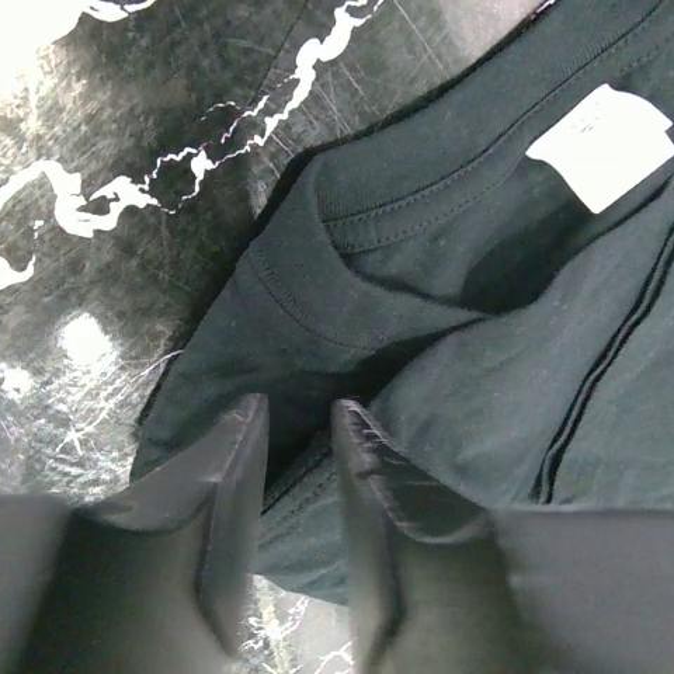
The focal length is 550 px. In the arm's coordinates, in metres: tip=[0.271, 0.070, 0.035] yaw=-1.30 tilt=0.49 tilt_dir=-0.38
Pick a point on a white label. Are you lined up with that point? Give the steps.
White label: at (607, 146)
Going straight down, the gripper lands at: (277, 374)
Gap right in the picture ≈ 0.097 m
Gap up in the picture ≈ 0.064 m
Picture right, in the arm's axes = (cos(yaw), sin(yaw)) = (cos(-1.30), sin(-1.30)) = (0.267, -0.964)
Picture up, in the arm's axes = (-sin(yaw), cos(yaw)) = (0.964, 0.267)
Move = gap right × picture right + gap up × picture up = 0.097 × (0.267, -0.964) + 0.064 × (0.964, 0.267) = (0.088, -0.076) m
Target = tip + move = (0.271, 0.070) + (0.088, -0.076) = (0.359, -0.006) m
Distance to move = √(0.088² + (-0.076)²) = 0.116 m
Lined up (within 0.02 m)? 0.116 ≥ 0.02, so no
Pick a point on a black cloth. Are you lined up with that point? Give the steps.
Black cloth: at (545, 350)
Going straight down, the gripper lands at: (277, 374)
Gap right in the picture ≈ 0.090 m
Gap up in the picture ≈ 0.001 m
Picture right, in the arm's axes = (cos(yaw), sin(yaw)) = (cos(-1.30), sin(-1.30)) = (0.267, -0.964)
Picture up, in the arm's axes = (-sin(yaw), cos(yaw)) = (0.964, 0.267)
Move = gap right × picture right + gap up × picture up = 0.090 × (0.267, -0.964) + 0.001 × (0.964, 0.267) = (0.025, -0.086) m
Target = tip + move = (0.271, 0.070) + (0.025, -0.086) = (0.296, -0.016) m
Distance to move = √(0.025² + (-0.086)²) = 0.090 m
Lined up (within 0.02 m)? 0.090 ≥ 0.02, so no
